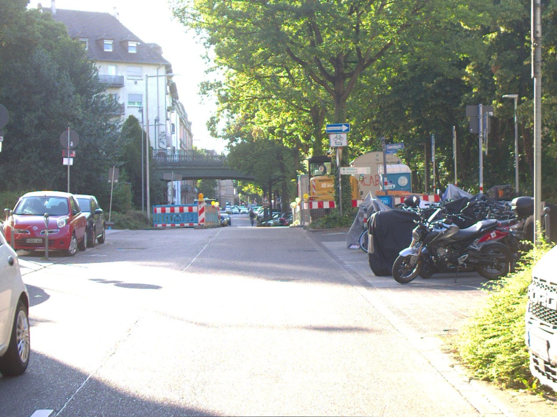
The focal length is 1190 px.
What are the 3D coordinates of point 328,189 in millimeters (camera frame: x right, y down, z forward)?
(1936, -716, 46383)

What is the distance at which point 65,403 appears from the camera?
8406 millimetres

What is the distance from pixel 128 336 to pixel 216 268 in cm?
1032

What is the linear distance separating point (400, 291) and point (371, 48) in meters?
19.7

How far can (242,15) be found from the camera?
38989 millimetres

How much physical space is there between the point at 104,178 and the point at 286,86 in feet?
48.8

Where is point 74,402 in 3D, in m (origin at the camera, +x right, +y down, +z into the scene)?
(-1.45, 1.37, 8.47)

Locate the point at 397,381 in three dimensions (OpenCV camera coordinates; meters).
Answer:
(0.95, 1.38, 9.54)

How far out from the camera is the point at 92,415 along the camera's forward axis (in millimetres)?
7981

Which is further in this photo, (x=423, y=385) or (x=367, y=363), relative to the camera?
(x=367, y=363)

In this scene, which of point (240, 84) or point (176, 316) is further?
point (240, 84)

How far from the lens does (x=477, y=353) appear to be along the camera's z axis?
982cm

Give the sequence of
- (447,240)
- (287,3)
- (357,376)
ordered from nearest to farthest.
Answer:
1. (357,376)
2. (447,240)
3. (287,3)

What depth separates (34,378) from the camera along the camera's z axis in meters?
9.60

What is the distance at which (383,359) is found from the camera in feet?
35.0

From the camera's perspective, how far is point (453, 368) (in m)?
10.1

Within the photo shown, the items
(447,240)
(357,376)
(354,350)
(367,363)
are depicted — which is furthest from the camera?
(447,240)

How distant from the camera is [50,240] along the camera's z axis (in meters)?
27.9

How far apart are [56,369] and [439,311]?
6.10m

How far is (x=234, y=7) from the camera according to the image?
128 ft

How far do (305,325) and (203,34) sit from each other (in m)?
26.2

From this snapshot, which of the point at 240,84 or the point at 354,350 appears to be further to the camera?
the point at 240,84

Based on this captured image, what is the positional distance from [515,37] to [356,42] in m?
10.0
